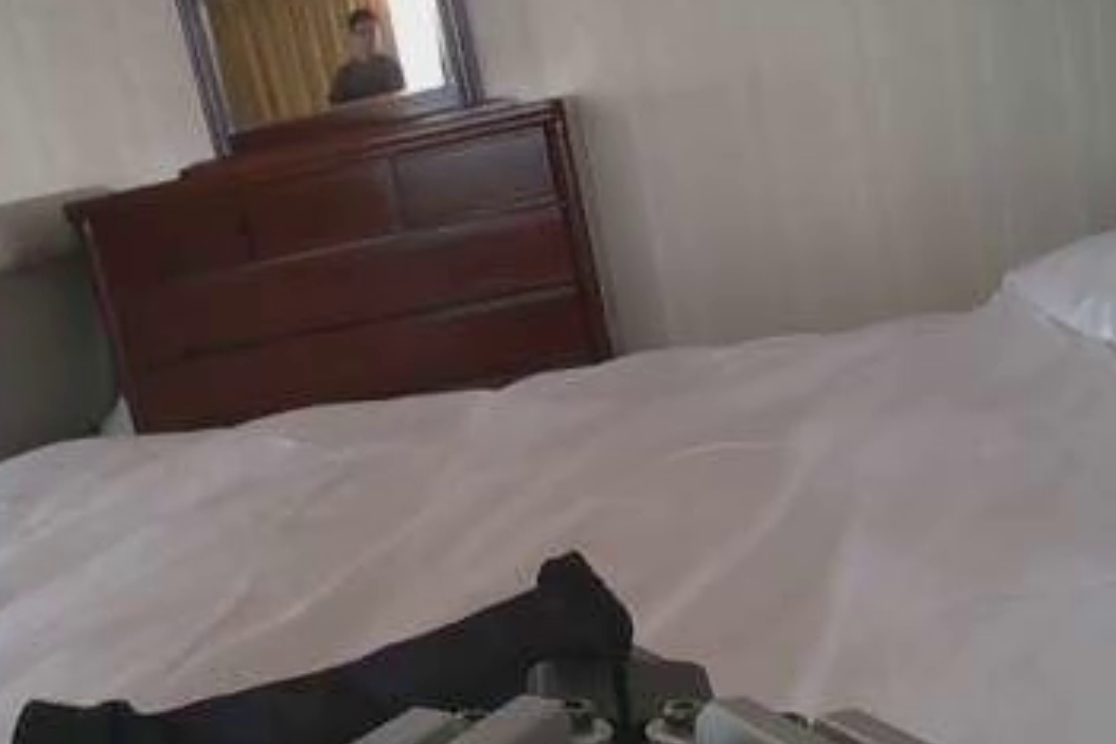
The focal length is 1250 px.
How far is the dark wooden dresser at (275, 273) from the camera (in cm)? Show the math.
True size ≈ 114.2 cm
Edge pixels: (100, 300), (584, 226)
Size in pixels = √((584 − 100)² + (300 − 226)²) = 490 px
Depth = focal length × true size ÷ size in pixels = 1250 × 114.2 ÷ 490 = 291.3 cm
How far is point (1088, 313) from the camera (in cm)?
105.6
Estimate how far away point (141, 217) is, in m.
2.846
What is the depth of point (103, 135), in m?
3.286
